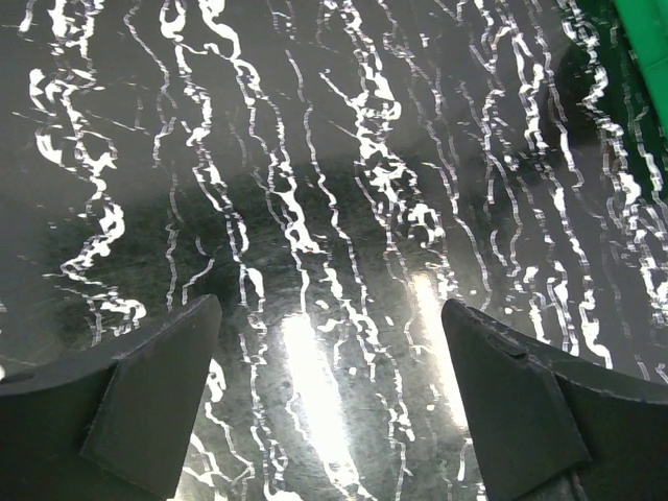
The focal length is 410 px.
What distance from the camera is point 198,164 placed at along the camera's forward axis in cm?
35.5

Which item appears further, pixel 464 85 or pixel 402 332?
pixel 464 85

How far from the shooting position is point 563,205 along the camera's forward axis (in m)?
0.485

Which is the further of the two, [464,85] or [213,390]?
[464,85]

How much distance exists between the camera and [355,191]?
40.0 centimetres

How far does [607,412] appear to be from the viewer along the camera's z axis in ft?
0.202

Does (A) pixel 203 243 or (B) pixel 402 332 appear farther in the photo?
(B) pixel 402 332

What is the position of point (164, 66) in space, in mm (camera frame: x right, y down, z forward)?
(-151, -166, 356)

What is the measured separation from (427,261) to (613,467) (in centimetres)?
35.9

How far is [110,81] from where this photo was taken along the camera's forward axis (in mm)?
340

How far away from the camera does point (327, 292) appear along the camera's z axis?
1.242 ft

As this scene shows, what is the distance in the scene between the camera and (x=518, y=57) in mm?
490

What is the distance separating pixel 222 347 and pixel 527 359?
11.57 inches

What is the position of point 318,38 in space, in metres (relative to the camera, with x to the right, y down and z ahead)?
(-0.017, -0.218, 0.408)

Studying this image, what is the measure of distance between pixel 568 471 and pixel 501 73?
50.2cm

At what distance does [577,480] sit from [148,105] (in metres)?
0.382

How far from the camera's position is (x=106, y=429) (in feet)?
0.261
